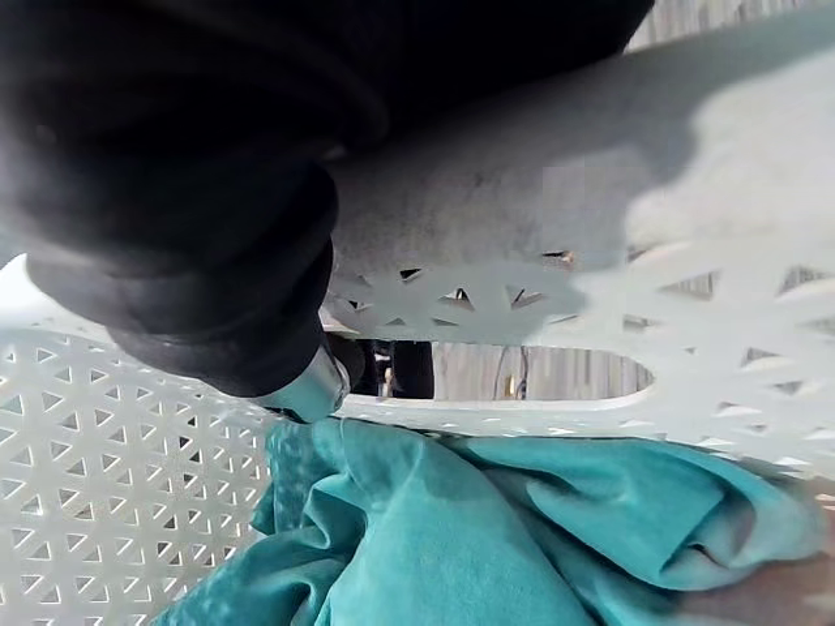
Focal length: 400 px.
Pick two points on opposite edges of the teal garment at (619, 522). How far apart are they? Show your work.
Real size ≈ 21.4 cm
Opposite edges: (253, 522), (823, 522)
Apparent size = 823 − 253 = 570 px
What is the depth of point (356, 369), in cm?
11.9
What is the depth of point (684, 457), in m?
0.107
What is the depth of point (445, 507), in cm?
12.3
